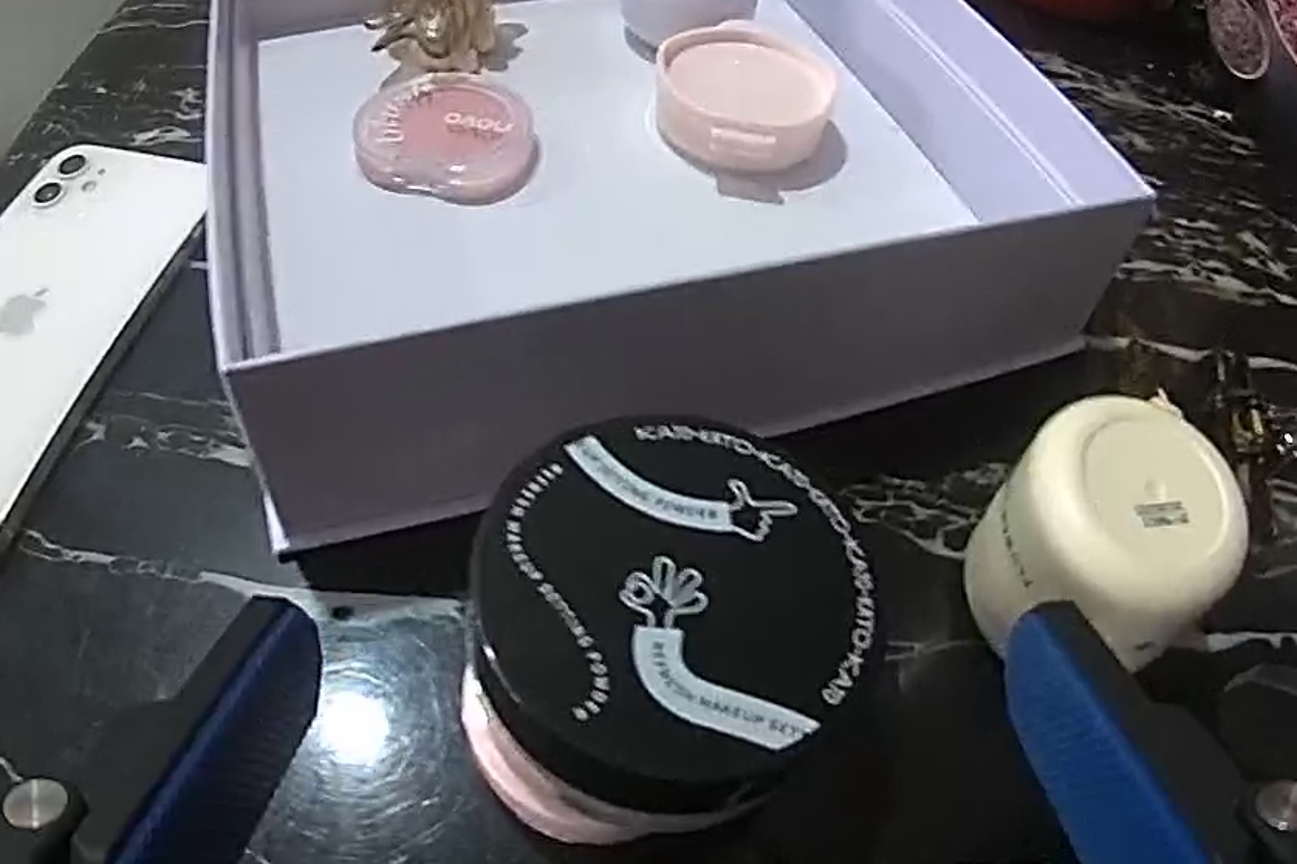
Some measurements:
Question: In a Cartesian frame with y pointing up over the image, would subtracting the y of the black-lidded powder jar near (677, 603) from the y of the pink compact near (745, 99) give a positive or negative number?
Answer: positive

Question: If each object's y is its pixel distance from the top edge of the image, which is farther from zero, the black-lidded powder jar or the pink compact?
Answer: the black-lidded powder jar

